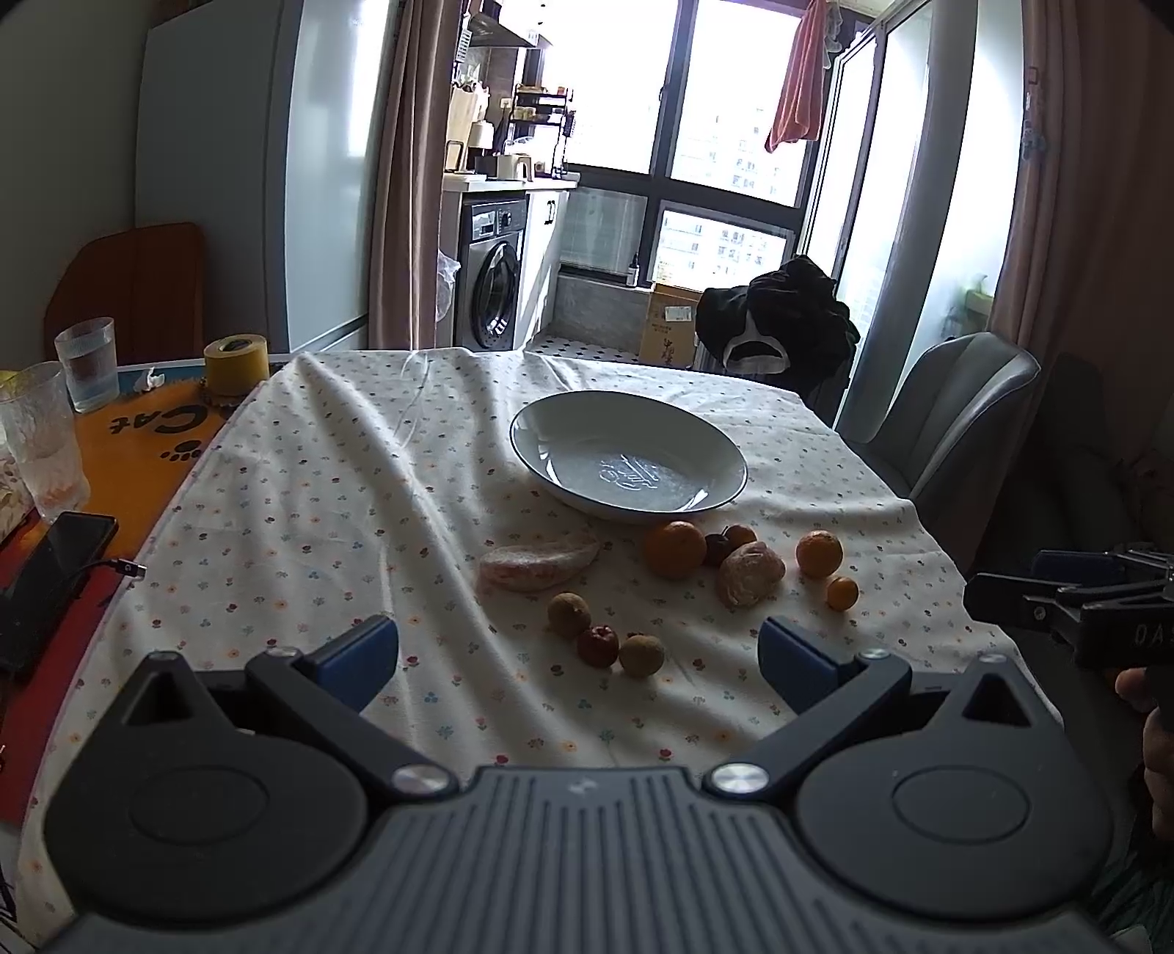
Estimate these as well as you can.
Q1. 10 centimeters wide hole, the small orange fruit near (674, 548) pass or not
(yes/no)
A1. Yes.

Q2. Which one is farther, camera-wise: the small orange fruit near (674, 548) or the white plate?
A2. The white plate.

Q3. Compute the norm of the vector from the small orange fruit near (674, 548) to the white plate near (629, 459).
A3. About 15.4 centimeters.

